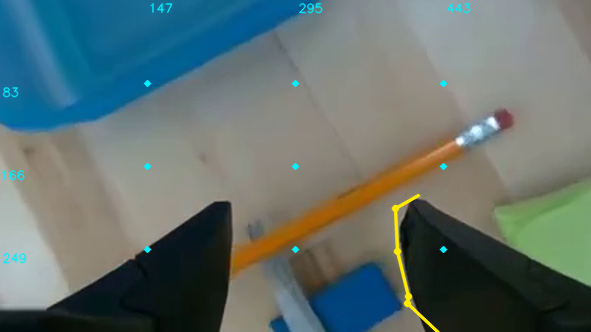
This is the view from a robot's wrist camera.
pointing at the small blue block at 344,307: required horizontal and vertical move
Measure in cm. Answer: right by 1.4, down by 5.8
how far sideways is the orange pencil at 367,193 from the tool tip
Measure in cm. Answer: right by 2.2
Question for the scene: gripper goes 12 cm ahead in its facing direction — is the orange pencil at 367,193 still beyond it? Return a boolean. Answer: false
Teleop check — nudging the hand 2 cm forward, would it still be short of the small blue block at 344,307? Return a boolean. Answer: true
